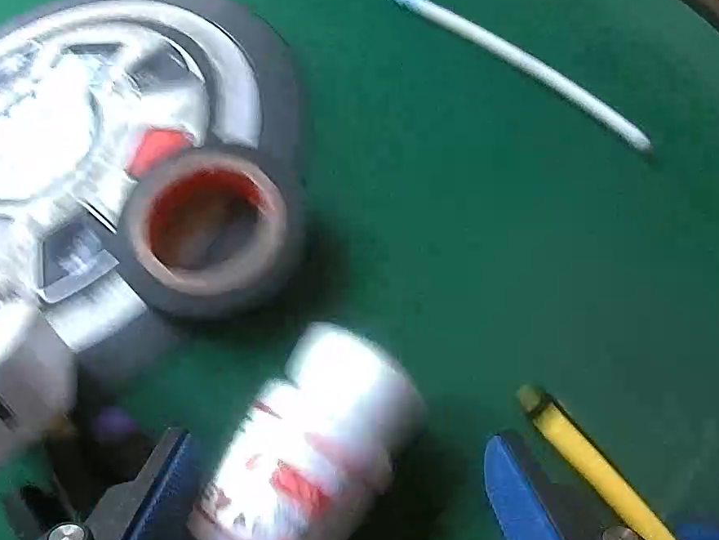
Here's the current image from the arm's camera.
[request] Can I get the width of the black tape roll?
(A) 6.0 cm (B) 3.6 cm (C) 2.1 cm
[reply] A
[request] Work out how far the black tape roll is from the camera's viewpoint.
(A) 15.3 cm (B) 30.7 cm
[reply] A
